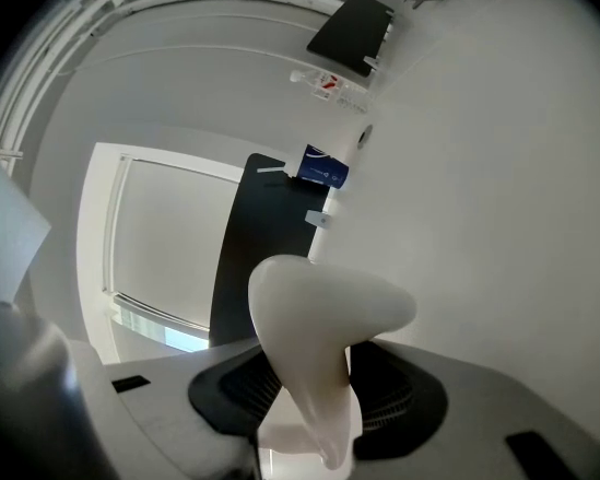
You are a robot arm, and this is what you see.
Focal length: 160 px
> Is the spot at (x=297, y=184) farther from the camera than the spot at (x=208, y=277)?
no
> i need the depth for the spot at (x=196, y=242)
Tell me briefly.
Estimated at 656 mm.
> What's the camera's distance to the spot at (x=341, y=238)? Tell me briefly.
316 mm, roughly.
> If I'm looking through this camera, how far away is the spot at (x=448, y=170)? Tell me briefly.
That's 118 mm.
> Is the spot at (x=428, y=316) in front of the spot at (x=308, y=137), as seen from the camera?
yes
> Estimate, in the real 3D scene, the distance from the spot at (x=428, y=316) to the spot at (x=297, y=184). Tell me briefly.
approx 406 mm
